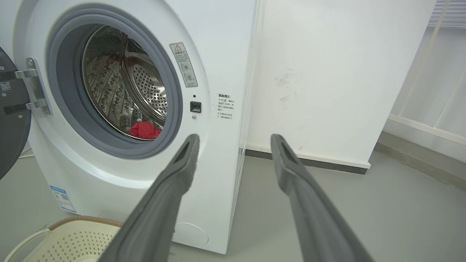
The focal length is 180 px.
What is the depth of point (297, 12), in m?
0.748
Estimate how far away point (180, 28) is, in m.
0.311
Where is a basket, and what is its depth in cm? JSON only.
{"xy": [73, 241], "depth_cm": 48.3}
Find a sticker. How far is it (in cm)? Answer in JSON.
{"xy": [178, 50], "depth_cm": 33.1}
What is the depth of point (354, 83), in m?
0.824
